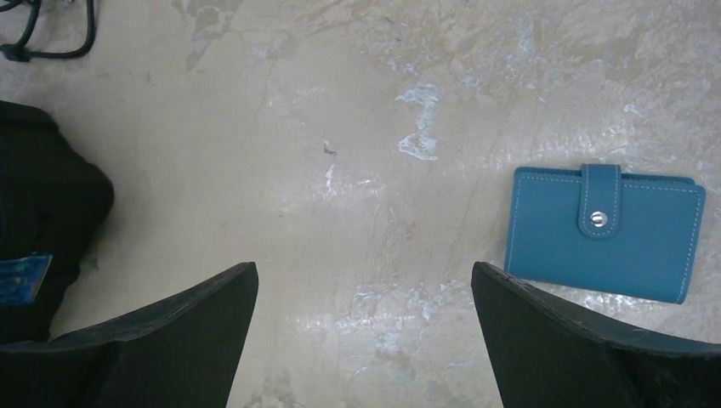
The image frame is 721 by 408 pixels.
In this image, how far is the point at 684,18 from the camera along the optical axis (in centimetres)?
22.2

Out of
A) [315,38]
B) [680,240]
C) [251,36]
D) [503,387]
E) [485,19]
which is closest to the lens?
[503,387]

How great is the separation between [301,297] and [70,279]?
0.325m

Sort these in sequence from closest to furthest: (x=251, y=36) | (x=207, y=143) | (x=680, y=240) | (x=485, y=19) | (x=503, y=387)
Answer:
(x=503, y=387)
(x=680, y=240)
(x=485, y=19)
(x=251, y=36)
(x=207, y=143)

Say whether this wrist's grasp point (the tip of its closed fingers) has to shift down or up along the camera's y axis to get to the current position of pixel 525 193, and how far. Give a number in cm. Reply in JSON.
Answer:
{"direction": "up", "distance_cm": 3.7}

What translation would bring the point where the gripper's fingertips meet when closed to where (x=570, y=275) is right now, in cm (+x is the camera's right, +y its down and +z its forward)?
(13.4, 1.7, 9.1)

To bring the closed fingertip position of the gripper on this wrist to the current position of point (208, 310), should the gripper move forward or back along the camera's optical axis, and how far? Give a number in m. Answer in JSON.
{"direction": "back", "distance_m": 0.047}

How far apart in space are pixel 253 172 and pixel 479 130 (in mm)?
205

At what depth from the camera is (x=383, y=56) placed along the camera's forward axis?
0.293 metres

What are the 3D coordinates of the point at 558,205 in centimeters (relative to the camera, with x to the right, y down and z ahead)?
(12.3, -0.3, 23.7)

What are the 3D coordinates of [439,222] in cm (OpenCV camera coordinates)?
(5.6, 1.0, 28.7)

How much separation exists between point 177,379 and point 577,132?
26.4cm

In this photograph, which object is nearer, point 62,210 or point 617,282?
point 617,282

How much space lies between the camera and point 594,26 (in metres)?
0.239

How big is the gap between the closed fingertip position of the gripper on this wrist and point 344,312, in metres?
0.188

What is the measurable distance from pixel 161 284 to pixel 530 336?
0.412 metres

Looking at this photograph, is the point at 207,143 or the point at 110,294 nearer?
the point at 207,143

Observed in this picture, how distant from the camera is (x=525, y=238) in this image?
0.246 metres

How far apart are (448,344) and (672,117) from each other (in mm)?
218

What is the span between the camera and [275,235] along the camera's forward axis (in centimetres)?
34.3

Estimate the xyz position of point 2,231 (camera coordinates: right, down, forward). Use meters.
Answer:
(-0.314, 0.019, 0.314)

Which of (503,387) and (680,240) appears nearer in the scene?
(503,387)

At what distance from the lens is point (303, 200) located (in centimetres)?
33.0

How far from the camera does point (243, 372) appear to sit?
0.371m

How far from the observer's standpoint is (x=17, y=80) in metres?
0.467

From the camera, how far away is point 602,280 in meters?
0.233
